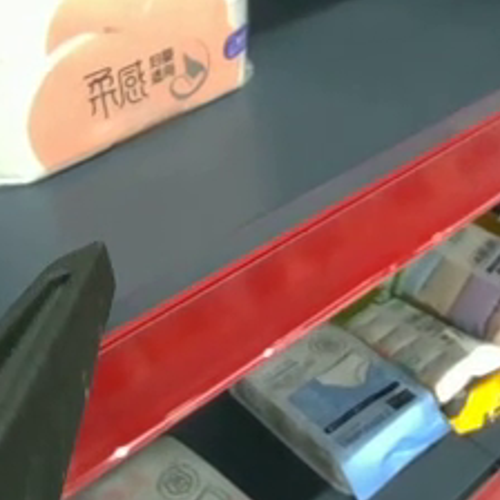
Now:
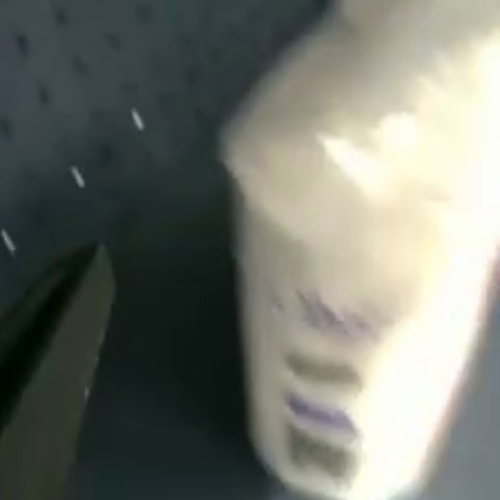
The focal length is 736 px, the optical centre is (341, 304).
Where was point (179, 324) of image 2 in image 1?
out of view
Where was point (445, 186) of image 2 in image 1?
out of view
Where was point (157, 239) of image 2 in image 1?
hidden
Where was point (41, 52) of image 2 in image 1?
out of view
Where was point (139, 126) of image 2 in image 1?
out of view
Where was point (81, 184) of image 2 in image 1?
out of view
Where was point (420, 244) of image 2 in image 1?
out of view
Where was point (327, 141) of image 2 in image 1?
out of view
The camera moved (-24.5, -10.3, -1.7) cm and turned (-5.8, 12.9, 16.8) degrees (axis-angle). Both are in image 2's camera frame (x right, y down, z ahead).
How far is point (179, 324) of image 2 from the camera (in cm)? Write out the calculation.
Match in image 1: out of view, so can't triangulate
Estimated depth ≈ 35.0 cm
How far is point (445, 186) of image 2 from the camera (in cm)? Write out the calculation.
Match in image 1: out of view, so can't triangulate
Estimated depth ≈ 16.4 cm
